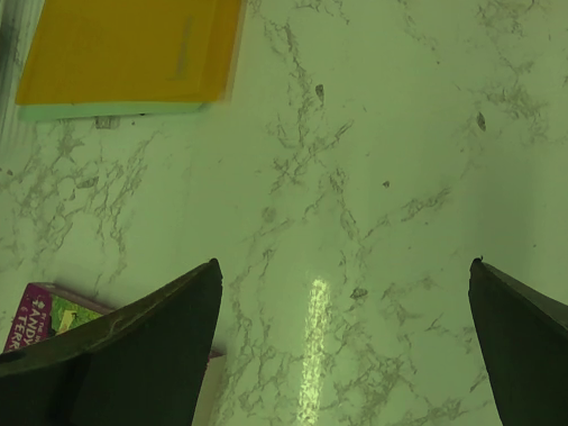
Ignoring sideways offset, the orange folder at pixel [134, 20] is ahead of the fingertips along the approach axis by 31.3 centimetres.
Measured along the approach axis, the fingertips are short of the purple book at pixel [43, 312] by 9.5 centimetres.
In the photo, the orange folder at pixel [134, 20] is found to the left of the gripper.
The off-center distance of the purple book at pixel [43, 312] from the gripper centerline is 25.7 centimetres to the left.
